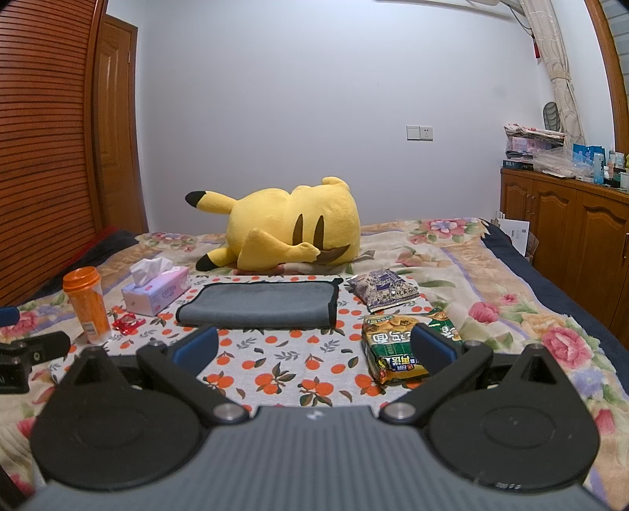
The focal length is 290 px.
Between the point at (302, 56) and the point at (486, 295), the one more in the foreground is the point at (486, 295).
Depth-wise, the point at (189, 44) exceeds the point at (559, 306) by 103.9 cm.
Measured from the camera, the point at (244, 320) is 50.1 cm away.
